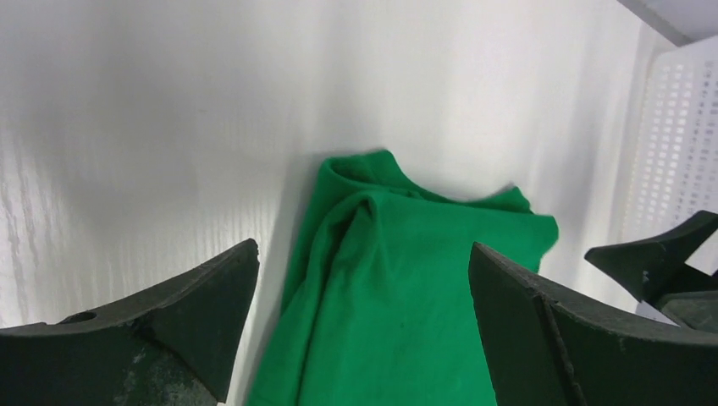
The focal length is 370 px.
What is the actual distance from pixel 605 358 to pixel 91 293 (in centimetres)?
18.2

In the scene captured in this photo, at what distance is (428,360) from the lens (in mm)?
269

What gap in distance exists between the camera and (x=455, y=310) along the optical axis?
27.6 cm

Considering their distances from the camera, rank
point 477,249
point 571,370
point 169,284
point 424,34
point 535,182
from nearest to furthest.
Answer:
point 571,370, point 169,284, point 477,249, point 424,34, point 535,182

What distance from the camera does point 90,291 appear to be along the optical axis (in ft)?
0.50

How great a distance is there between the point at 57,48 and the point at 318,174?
0.12 metres

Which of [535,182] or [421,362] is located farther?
[535,182]

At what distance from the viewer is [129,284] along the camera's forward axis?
0.16m

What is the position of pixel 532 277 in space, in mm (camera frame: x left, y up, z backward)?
(-48, -20, -105)

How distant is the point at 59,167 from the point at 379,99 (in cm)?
15.7

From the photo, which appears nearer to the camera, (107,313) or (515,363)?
(107,313)

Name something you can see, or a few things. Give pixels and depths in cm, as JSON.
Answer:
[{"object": "green t-shirt", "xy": [406, 288], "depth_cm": 23.9}]

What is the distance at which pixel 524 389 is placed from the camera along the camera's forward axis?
96 millimetres

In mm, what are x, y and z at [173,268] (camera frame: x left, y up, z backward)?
(90, -29, -170)

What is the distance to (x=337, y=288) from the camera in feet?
0.66

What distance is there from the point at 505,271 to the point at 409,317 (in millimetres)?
150

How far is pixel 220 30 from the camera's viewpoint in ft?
0.53

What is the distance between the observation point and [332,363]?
209mm
